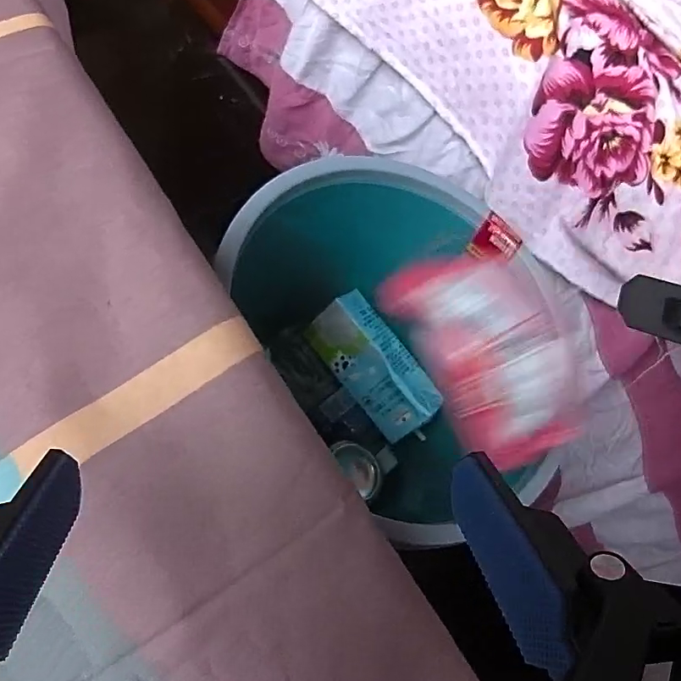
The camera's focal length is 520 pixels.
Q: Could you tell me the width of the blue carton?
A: 6.1 centimetres.
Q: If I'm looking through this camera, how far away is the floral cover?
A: 28.4 centimetres.
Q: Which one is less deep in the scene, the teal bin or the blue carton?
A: The teal bin.
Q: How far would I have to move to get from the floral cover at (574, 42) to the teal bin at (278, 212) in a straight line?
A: 25.4 centimetres.
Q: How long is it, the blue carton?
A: 12.2 centimetres.
